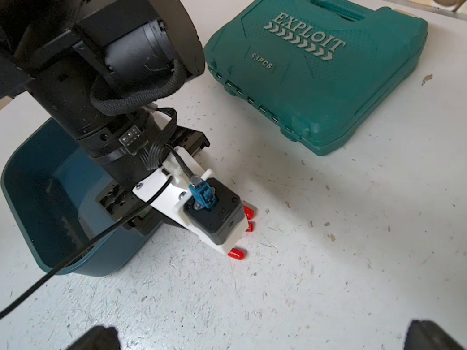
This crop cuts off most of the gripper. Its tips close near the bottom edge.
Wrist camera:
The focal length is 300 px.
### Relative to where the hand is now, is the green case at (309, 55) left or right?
right

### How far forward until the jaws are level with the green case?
~13 inches

